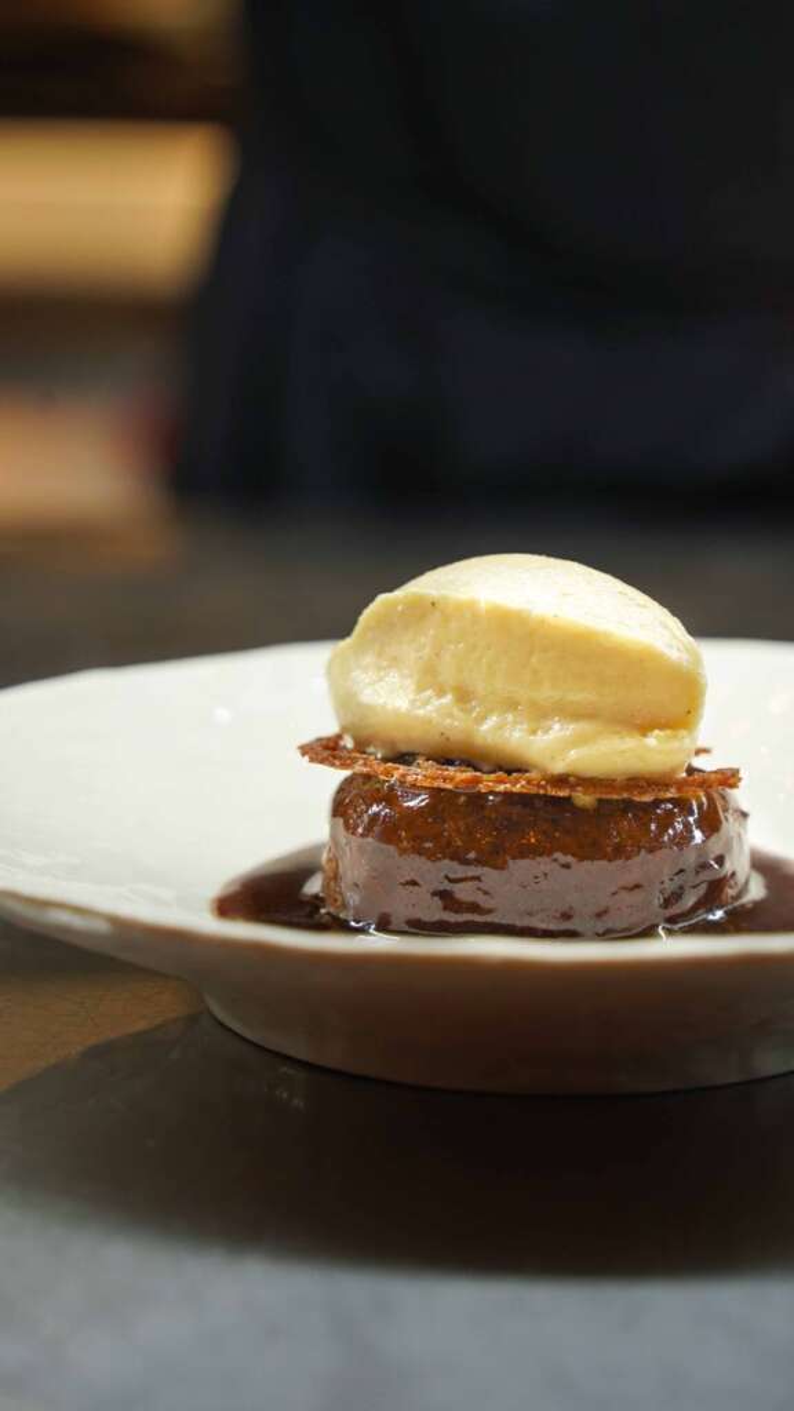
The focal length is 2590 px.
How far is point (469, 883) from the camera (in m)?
0.428
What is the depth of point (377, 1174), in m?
0.349
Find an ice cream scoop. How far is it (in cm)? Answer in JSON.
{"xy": [523, 670], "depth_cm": 42.2}
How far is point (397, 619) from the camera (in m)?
0.440
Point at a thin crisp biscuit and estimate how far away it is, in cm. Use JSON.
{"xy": [510, 781], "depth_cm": 41.8}
